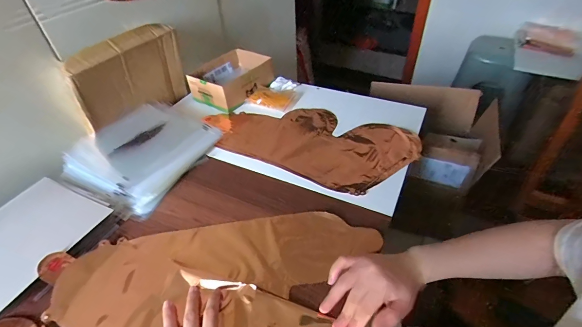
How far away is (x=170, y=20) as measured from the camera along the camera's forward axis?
0.800 metres

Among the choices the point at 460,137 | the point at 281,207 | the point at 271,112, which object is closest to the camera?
the point at 281,207

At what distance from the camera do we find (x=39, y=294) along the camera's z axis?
0.416 m

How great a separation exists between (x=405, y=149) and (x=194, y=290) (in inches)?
18.29

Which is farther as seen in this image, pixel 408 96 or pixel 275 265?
pixel 408 96

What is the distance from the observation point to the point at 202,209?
1.695 ft

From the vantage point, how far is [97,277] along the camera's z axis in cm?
43.1

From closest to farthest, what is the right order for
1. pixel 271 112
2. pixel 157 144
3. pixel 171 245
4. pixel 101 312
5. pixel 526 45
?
pixel 101 312 < pixel 171 245 < pixel 157 144 < pixel 271 112 < pixel 526 45

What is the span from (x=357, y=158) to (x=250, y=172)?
0.211 meters

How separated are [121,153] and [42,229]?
0.189m

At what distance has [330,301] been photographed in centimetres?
37.3

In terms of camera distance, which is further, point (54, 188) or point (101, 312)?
point (54, 188)

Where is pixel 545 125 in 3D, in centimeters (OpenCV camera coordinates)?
(70.9, -10.6, 85.0)

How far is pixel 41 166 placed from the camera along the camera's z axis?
2.173 feet

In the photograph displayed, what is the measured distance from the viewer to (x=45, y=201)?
0.508 meters

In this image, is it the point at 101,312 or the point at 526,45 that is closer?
the point at 101,312

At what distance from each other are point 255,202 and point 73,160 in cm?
36.1

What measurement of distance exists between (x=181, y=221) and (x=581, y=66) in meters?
2.579

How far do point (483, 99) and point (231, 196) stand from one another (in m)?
0.799

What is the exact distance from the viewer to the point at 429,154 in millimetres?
751

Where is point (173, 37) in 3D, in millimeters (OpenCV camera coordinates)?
(-262, -281, 681)

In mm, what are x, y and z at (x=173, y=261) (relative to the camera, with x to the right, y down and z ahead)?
(-171, 143, 444)

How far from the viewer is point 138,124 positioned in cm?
65.8
